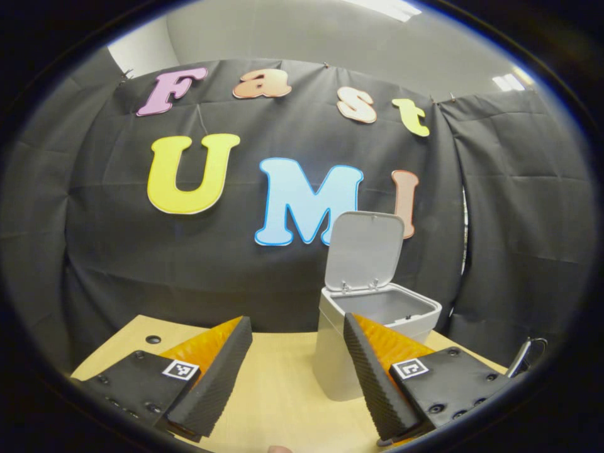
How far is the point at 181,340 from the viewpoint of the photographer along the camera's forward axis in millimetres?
489

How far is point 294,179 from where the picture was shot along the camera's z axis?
2.197 ft

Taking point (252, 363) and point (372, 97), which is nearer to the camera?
point (252, 363)

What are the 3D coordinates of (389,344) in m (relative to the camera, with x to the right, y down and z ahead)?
(0.050, 0.073, 0.086)

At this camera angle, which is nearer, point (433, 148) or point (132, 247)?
point (132, 247)

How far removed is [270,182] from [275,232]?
0.192 metres

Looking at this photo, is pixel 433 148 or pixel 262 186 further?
pixel 433 148

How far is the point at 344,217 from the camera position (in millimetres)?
437

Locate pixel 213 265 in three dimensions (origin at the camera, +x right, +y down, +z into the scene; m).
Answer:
(-0.298, 0.147, 0.621)

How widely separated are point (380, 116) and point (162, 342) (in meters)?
1.366

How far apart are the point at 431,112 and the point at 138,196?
157.5 centimetres

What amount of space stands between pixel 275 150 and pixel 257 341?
76.8 centimetres

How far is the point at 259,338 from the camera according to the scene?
1.993ft

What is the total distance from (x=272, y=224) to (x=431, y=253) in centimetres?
71.2

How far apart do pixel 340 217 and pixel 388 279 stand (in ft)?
0.785

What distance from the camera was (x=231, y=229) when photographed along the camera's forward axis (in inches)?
24.98

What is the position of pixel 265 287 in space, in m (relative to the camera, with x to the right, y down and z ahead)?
(-0.127, 0.243, 0.665)

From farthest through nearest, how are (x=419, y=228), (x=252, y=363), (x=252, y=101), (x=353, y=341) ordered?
1. (x=419, y=228)
2. (x=252, y=101)
3. (x=252, y=363)
4. (x=353, y=341)

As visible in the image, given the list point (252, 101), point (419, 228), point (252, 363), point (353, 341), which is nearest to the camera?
point (353, 341)

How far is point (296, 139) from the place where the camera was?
2.243ft

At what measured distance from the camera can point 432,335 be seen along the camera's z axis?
22.92 inches

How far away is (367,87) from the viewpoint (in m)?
0.754

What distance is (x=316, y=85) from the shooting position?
704 millimetres
